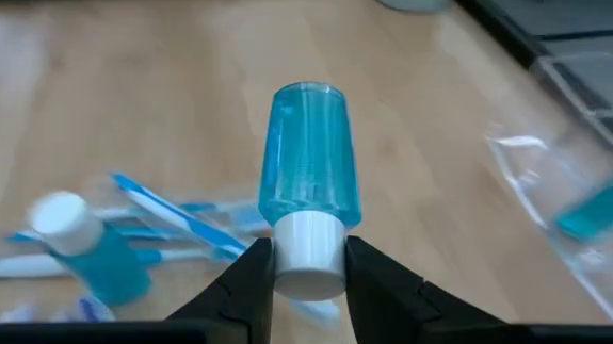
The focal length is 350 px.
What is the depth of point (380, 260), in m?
0.087
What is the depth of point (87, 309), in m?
0.209
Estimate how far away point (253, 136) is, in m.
0.303
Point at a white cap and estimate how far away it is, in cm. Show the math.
Pixel: (64, 222)
Opposite edges: (43, 197), (89, 248)
Size in the image = √((89 − 43)² + (248 − 197)²) = 69 px
Actual size ≈ 3.1 cm
Depth = focal length × actual size ÷ size in the image = 350 × 3.1 ÷ 69 = 15.7 cm
